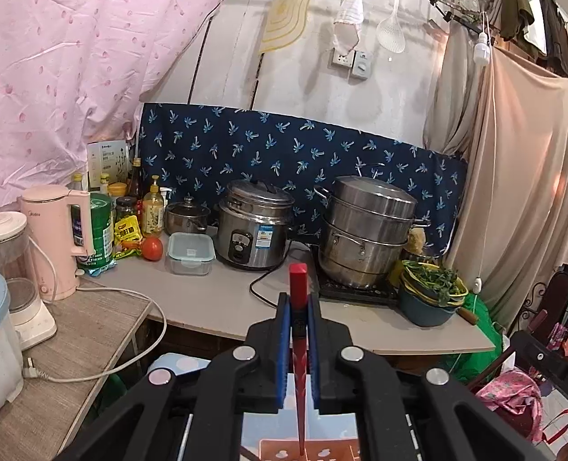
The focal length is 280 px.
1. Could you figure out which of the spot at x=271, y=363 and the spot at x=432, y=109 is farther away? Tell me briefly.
The spot at x=432, y=109.
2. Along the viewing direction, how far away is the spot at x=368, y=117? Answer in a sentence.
The spot at x=368, y=117 sits about 110.7 centimetres away.
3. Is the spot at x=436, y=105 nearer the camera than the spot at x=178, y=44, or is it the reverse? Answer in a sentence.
That would be the spot at x=178, y=44.
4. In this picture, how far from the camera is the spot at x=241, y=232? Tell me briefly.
84.0 centimetres.
